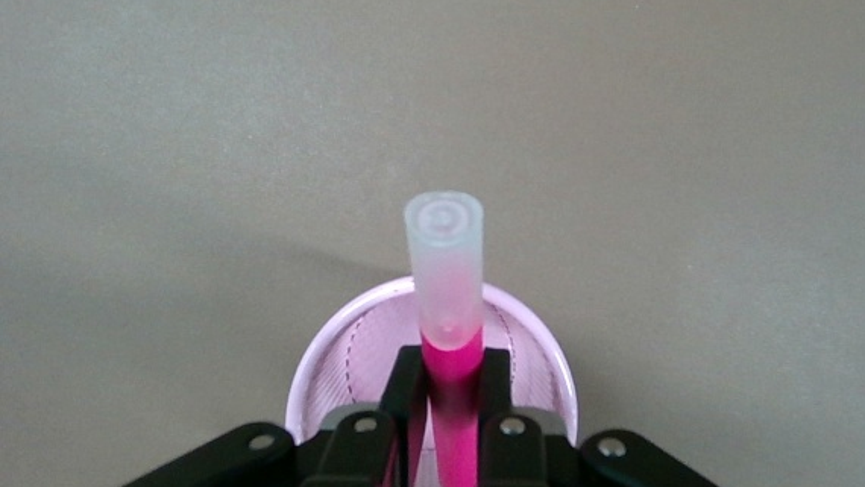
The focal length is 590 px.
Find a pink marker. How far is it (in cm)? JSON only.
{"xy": [443, 222], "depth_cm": 11.5}
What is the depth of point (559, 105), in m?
0.296
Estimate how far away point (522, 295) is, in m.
0.283
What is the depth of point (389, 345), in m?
0.259
